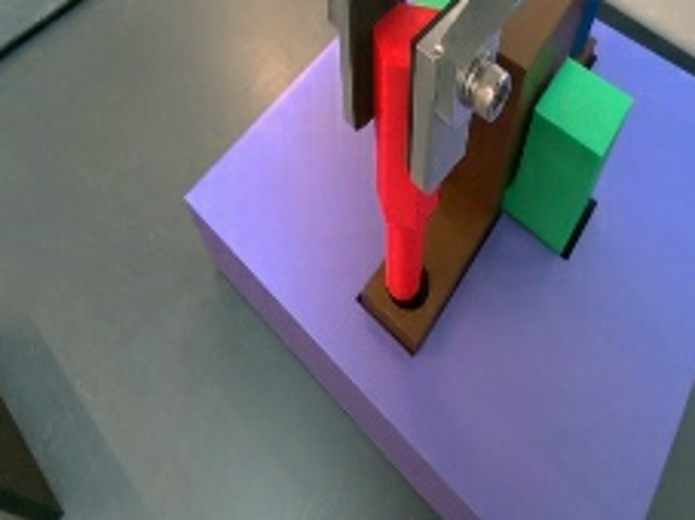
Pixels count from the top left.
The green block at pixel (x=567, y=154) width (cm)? Approximately 3.1 centimetres
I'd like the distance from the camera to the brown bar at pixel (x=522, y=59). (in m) Approximately 0.170 metres
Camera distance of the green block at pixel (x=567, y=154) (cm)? Approximately 19.3 centimetres
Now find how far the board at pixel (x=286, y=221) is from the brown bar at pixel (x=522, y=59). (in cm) Approximately 12.6 centimetres
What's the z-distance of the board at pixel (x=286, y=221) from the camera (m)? Approximately 0.238 metres
